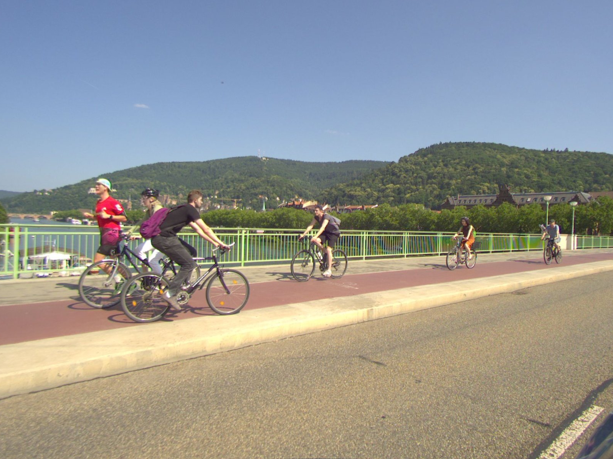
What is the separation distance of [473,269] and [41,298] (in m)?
11.0

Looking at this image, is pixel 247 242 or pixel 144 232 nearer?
pixel 144 232

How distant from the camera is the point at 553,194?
24.6 m

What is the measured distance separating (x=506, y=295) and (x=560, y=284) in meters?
3.40

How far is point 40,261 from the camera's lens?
25.8ft

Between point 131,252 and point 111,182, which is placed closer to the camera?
point 131,252

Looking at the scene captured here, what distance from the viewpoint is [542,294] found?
8896 millimetres

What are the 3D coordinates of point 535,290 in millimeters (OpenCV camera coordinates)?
(5828, 1510, 9571)

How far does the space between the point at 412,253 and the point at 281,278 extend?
833 cm

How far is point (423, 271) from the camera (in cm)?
1112

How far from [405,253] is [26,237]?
12224 mm

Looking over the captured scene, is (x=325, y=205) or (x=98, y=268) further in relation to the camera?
(x=325, y=205)

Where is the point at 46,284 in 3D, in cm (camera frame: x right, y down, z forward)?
(-483, 98, 723)

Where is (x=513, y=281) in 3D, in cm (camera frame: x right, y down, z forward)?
(540, 130, 979)

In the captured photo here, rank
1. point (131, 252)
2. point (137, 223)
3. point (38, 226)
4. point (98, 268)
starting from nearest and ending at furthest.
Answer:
point (137, 223)
point (98, 268)
point (131, 252)
point (38, 226)

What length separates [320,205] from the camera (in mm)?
8739

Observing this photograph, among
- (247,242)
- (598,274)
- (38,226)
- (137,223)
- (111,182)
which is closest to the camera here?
(137,223)

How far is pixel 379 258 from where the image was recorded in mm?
14415

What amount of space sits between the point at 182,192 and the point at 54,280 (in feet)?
14.2

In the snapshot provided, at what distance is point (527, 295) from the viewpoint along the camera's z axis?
875 centimetres

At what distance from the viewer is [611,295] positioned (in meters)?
9.05

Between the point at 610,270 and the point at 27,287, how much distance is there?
62.9ft

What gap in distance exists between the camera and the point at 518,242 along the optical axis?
21.9 metres
